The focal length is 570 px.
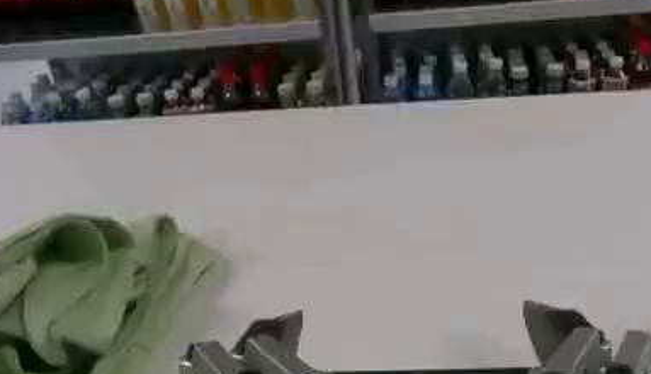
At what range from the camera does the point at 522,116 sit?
53.2 centimetres

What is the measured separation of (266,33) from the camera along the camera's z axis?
1314 millimetres

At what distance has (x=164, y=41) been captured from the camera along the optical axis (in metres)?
1.364

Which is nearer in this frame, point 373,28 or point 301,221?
point 301,221

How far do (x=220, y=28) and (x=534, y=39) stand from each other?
30.68 inches

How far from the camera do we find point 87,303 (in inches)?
13.14

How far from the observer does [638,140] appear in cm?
45.6

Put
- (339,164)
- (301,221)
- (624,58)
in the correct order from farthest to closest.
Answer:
(624,58) → (339,164) → (301,221)

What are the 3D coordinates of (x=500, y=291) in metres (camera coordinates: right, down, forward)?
(0.104, 0.062, 0.321)

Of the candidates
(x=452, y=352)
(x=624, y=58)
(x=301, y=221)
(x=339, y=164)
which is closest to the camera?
(x=452, y=352)

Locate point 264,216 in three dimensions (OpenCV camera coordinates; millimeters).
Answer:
(-45, 23, 440)

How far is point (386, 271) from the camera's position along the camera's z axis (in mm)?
357

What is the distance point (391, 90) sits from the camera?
4.383 feet

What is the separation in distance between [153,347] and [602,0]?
117.1 centimetres

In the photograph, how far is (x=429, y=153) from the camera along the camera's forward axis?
0.490 m

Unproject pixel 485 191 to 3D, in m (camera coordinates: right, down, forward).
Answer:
(0.124, 0.003, 0.424)

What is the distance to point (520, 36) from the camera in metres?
1.414

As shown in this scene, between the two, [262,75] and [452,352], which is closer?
[452,352]

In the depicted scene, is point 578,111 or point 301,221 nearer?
point 301,221

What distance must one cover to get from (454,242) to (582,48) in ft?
3.805

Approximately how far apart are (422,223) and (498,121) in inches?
7.46

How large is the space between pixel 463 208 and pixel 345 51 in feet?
2.875

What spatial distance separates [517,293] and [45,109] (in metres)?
1.466
